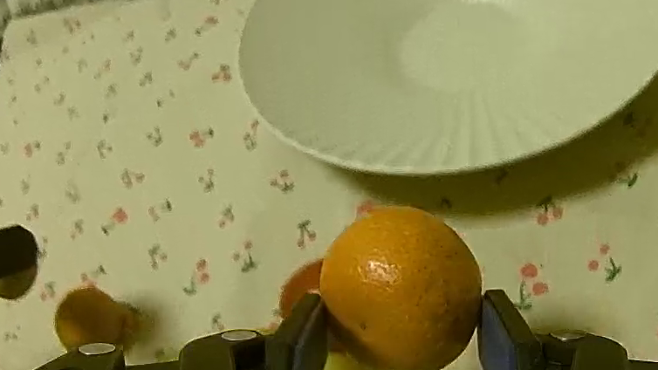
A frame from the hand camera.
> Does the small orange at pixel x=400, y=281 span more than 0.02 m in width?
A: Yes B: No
A
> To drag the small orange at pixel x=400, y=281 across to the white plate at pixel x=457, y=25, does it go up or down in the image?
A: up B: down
A
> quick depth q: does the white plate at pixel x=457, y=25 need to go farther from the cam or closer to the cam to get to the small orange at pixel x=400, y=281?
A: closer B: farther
A
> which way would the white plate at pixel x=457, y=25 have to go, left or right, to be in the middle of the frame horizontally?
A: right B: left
B
